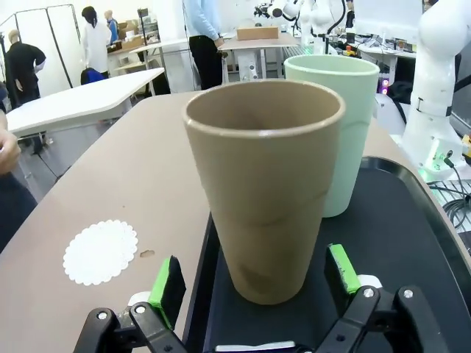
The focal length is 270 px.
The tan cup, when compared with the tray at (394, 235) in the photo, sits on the left.
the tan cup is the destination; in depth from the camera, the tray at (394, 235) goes closer
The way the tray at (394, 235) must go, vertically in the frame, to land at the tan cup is up.
